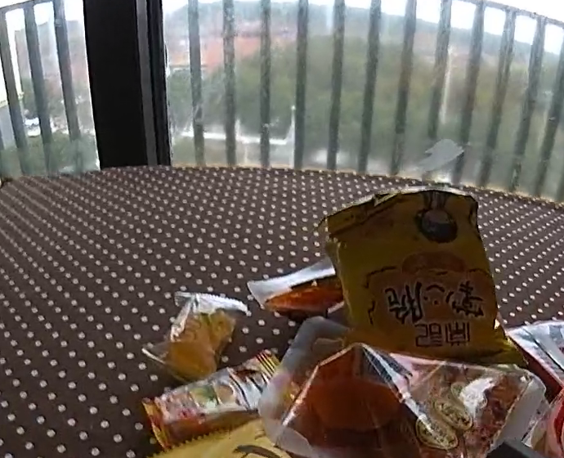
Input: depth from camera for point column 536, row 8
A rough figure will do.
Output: 0.57 m
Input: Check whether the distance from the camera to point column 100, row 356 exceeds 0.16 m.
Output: yes
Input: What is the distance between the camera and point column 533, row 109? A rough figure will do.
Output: 0.64 m
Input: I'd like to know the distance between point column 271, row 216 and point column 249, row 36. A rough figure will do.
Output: 0.33 m
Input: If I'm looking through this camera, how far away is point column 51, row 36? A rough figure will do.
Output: 1.63 m
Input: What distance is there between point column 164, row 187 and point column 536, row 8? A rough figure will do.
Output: 0.53 m
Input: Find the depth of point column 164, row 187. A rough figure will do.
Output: 0.44 m
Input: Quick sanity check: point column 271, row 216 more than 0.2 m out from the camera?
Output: yes
